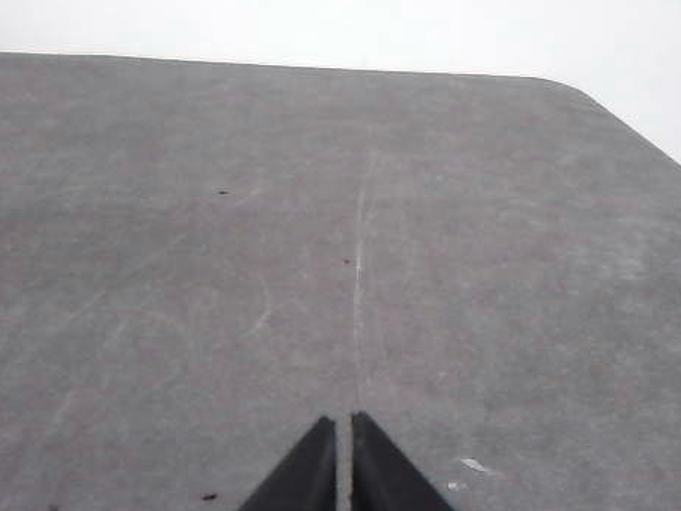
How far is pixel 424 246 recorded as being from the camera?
16.10 inches

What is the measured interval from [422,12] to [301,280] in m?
0.406

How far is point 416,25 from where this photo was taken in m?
0.673

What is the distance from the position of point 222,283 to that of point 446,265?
130 millimetres

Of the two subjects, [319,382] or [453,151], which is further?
[453,151]

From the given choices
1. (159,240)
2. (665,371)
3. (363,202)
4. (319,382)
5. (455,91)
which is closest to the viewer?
(319,382)

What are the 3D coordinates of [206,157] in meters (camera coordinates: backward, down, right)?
(-0.490, -0.071, -0.097)

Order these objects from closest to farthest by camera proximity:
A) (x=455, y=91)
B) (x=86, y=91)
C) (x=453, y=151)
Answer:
1. (x=453, y=151)
2. (x=86, y=91)
3. (x=455, y=91)

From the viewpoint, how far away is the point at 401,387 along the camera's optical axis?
0.983 ft

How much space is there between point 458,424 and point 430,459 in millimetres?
25

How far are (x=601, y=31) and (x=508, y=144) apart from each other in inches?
8.38

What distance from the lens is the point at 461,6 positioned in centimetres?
66.5

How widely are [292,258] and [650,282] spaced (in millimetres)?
211

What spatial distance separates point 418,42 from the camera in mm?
681

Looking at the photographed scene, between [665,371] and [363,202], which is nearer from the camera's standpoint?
[665,371]

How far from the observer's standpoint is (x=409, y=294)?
1.192ft

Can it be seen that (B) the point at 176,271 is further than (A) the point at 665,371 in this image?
Yes

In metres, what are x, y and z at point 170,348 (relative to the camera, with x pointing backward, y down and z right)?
(-0.309, 0.043, -0.078)

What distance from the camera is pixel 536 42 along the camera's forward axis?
68.6cm

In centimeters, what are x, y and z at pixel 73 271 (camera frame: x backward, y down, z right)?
(-35.3, 0.9, -14.0)

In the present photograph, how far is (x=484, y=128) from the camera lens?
0.593 meters

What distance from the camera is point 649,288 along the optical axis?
0.391 meters

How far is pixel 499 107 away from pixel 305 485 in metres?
0.599
